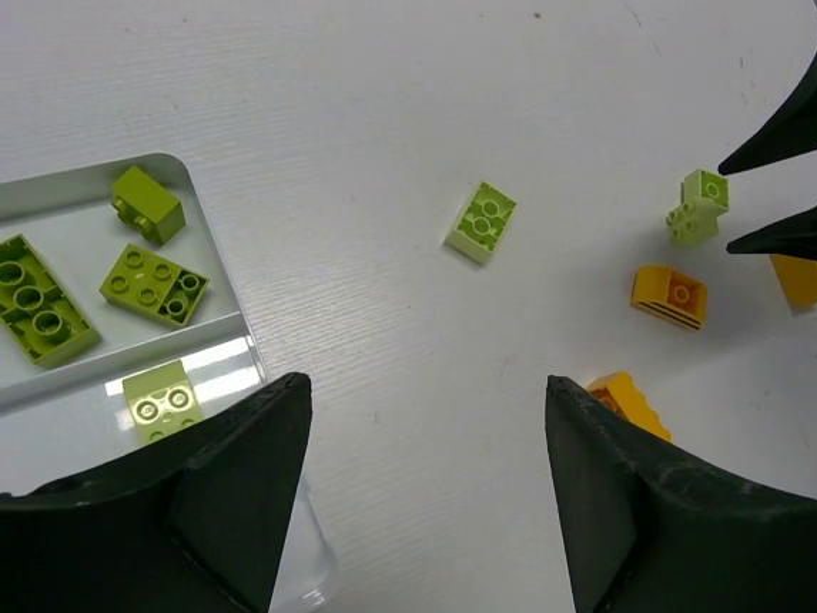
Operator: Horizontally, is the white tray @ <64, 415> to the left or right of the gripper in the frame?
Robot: Left
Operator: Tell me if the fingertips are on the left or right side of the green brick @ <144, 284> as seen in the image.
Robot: Right
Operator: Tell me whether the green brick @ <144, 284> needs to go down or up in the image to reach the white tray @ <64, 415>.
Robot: Down
